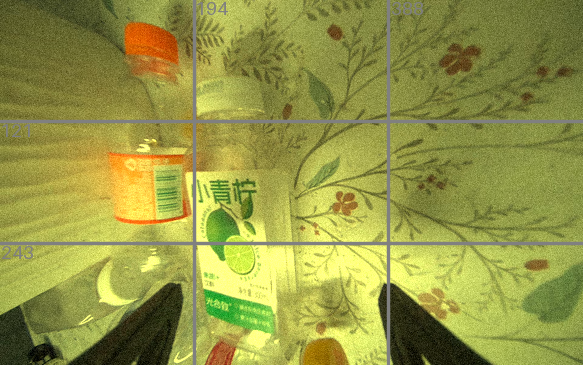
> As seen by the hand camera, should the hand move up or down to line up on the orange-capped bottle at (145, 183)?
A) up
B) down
A) up
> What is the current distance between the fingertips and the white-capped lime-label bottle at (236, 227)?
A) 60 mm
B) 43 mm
B) 43 mm
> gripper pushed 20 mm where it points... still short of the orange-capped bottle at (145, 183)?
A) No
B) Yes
B) Yes
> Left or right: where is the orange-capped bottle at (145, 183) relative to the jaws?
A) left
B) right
A) left
